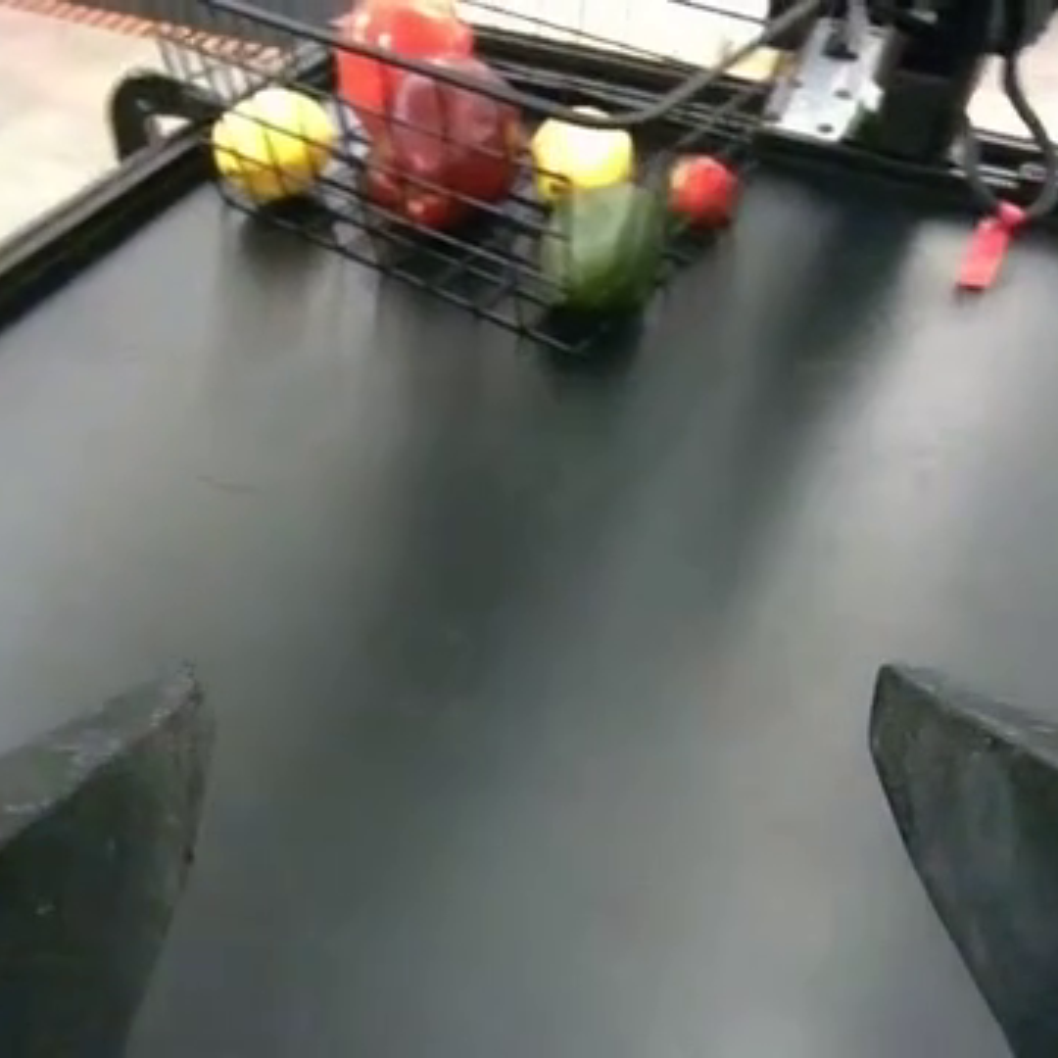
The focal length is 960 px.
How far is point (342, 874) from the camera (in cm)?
27.1
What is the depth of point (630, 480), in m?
0.381
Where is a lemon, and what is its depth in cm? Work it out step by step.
Pixel: (274, 133)
Edge pixels: (233, 185), (316, 102)
Size in the image = √((316 - 233)² + (185 - 102)²) = 117 px
Real size ≈ 6.6 cm
Depth = focal length · real size / size in the image = 960 · 6.6 / 117 = 54.2 cm
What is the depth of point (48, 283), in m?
0.467
